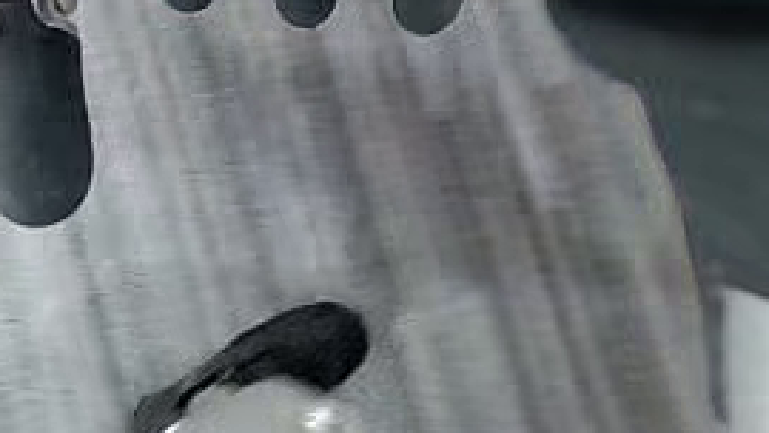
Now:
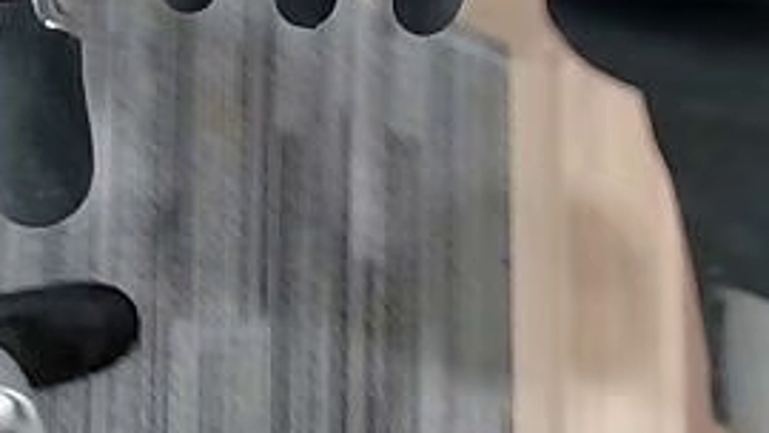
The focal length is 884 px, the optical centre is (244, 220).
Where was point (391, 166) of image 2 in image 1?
[548, 115]
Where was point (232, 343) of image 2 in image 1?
[451, 320]
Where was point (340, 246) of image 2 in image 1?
[523, 205]
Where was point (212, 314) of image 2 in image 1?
[426, 300]
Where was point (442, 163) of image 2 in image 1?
[595, 93]
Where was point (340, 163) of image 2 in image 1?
[499, 125]
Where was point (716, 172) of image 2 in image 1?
on the gripper
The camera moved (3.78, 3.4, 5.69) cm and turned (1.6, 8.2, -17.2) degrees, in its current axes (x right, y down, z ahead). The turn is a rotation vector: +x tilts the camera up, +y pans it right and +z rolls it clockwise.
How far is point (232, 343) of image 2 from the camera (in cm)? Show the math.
In image 1: (451, 320)
Lens distortion: small
With the camera's turn undone = (451, 320) rotated by (-1.6, -8.2, 17.2) degrees = (282, 380)
Parallax in x = 282 − 232 = 50 px
Pixels from centre = 282 − 244 = 38 px
Depth = (focal length × move right − pixels from centre × move ahead) / parallax = (884 × 3.78 − 38 × 5.69) / 50 = (3341.52 − 216.22) / 50 = 3125.3 / 50 = 62.5 cm
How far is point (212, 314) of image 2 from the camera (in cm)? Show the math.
In image 1: (426, 300)
Lens distortion: small
With the camera's turn undone = (426, 300) rotated by (-1.6, -8.2, 17.2) degrees = (264, 354)
Parallax in x = 264 − 212 = 52 px
Pixels from centre = 264 − 244 = 20 px
Depth = (focal length × move right − pixels from centre × move ahead) / parallax = (884 × 3.78 − 20 × 5.69) / 52 = (3341.52 − 113.8) / 52 = 3227.72 / 52 = 62.1 cm
